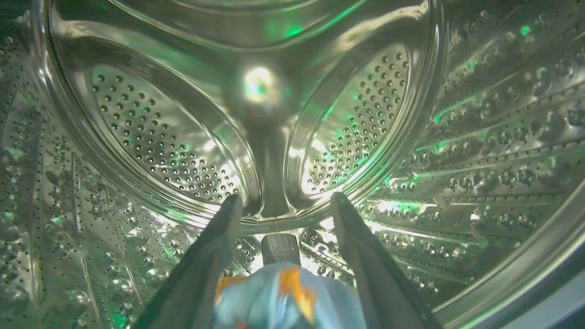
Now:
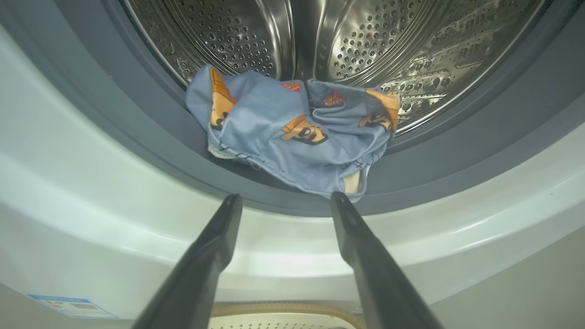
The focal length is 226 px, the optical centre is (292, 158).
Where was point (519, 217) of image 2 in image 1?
out of view
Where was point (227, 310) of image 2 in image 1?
out of view
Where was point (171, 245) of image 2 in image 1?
out of view
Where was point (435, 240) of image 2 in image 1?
out of view
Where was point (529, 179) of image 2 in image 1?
out of view
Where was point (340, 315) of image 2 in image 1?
out of view
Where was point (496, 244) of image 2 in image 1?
out of view
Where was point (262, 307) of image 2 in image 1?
out of view
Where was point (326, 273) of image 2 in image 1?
out of view
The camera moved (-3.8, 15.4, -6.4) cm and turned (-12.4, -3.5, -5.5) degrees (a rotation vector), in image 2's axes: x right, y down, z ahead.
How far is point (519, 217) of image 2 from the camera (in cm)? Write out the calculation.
Same point in image 1: out of view, so can't triangulate
Estimated depth: about 19.5 cm
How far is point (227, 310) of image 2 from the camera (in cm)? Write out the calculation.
Same point in image 1: out of view, so can't triangulate
Estimated depth: about 26.4 cm
